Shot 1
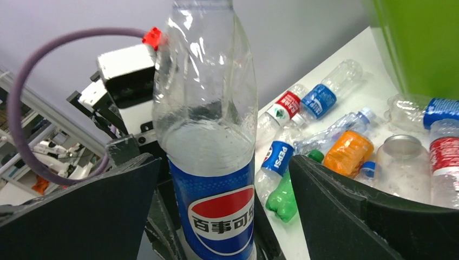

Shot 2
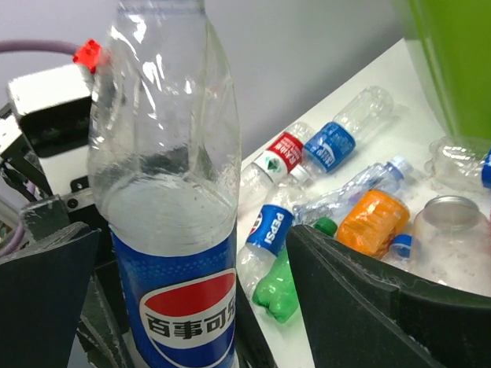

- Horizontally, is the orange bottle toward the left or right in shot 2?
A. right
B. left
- A
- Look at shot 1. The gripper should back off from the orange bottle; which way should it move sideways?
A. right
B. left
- B
